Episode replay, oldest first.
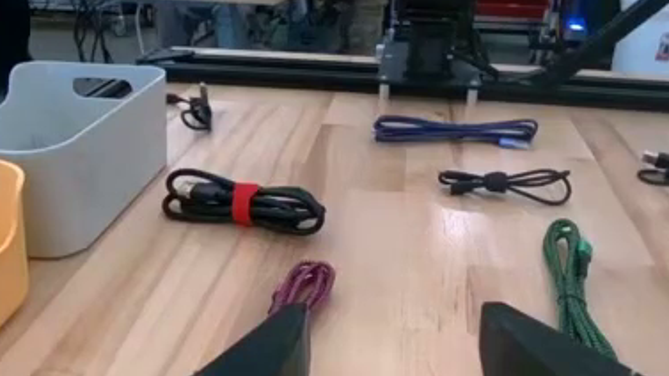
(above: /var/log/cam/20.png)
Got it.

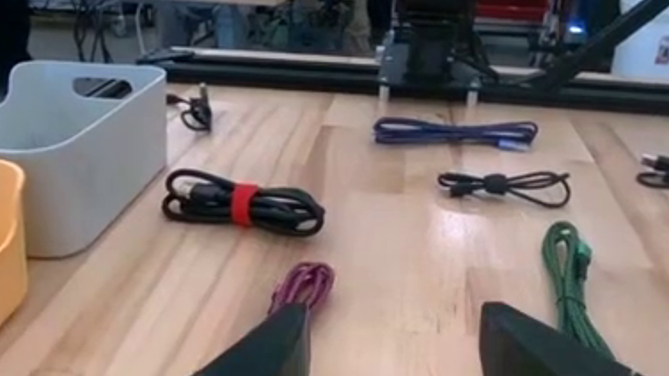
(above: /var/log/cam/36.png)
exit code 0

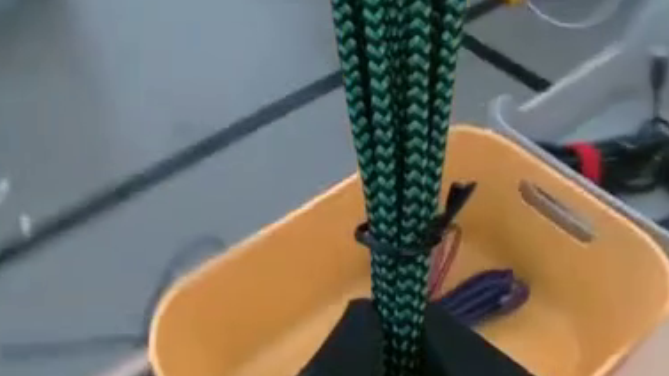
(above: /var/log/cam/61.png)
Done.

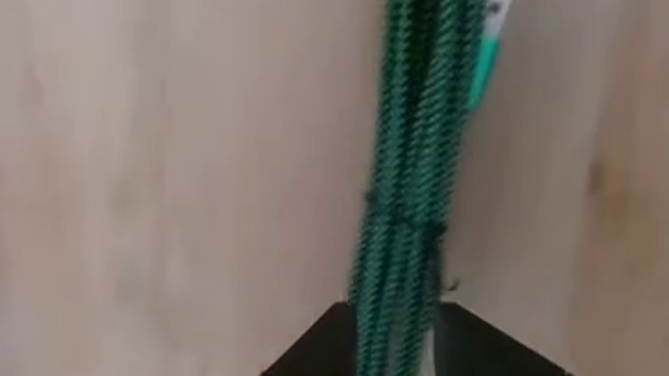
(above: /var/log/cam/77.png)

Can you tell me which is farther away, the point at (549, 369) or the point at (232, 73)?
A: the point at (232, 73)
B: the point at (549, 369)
A: the point at (232, 73)

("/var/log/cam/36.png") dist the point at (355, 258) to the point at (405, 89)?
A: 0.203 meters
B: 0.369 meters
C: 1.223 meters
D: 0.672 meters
B: 0.369 meters

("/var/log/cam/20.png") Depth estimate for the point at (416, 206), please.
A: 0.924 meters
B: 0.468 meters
B: 0.468 meters

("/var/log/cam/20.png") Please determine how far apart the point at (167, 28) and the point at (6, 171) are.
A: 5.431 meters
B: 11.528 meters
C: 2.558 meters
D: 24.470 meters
C: 2.558 meters

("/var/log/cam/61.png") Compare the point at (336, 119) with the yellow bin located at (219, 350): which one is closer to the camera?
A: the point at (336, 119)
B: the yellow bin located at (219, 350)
B: the yellow bin located at (219, 350)

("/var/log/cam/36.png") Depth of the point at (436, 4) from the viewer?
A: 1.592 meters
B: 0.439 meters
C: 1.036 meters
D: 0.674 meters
D: 0.674 meters

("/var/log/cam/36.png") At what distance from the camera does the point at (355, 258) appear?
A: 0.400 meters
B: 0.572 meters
A: 0.400 meters

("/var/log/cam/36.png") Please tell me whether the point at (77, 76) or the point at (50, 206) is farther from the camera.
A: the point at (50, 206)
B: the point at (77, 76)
B: the point at (77, 76)

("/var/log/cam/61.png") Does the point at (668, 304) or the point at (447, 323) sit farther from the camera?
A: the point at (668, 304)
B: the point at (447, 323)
A: the point at (668, 304)

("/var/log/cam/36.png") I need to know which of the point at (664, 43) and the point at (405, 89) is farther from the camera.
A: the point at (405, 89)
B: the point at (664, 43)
B: the point at (664, 43)

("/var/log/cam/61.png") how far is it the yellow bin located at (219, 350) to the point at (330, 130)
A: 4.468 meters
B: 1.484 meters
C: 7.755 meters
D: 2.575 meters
B: 1.484 meters

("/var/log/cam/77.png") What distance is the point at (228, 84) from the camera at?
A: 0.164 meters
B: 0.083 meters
A: 0.164 meters

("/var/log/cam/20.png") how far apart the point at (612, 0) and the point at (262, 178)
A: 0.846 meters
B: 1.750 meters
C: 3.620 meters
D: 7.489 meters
C: 3.620 meters

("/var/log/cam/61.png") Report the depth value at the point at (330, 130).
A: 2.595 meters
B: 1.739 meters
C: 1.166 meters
B: 1.739 meters

